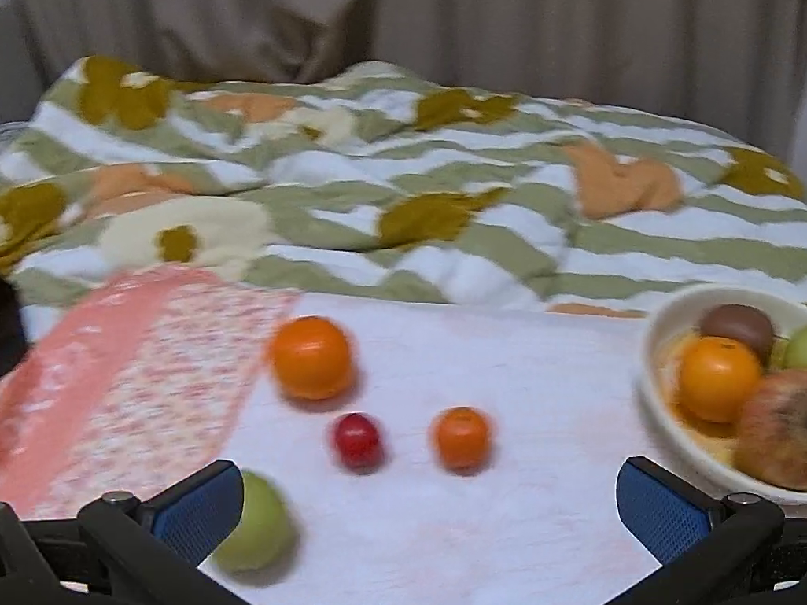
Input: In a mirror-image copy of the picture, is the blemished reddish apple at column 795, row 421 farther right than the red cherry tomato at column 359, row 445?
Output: no
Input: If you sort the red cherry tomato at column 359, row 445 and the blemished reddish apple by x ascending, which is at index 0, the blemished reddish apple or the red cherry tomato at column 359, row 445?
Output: the red cherry tomato
